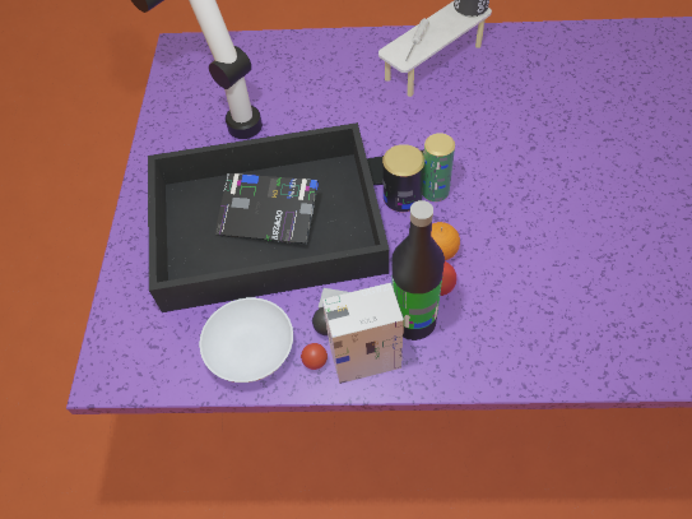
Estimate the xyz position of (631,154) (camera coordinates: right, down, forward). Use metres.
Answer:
(0.557, -0.204, 1.280)

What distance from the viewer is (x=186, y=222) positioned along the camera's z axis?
4.070ft

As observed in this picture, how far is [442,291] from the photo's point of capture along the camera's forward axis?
3.586 feet

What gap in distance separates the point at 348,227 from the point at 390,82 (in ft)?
1.31

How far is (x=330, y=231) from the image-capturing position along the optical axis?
1212mm

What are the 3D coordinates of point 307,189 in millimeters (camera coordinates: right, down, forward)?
(-69, -127, 1193)

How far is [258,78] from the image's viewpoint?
1.46 m

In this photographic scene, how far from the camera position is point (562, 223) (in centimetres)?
119.8

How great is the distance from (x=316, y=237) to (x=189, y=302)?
255 millimetres

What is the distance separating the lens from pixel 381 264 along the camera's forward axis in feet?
3.70

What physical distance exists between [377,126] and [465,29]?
280 millimetres

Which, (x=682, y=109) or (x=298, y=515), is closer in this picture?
(x=682, y=109)

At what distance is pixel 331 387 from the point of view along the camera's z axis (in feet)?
3.43

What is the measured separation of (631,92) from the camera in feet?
4.51

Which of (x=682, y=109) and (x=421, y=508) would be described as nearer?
(x=682, y=109)

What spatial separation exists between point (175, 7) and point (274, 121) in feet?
4.96
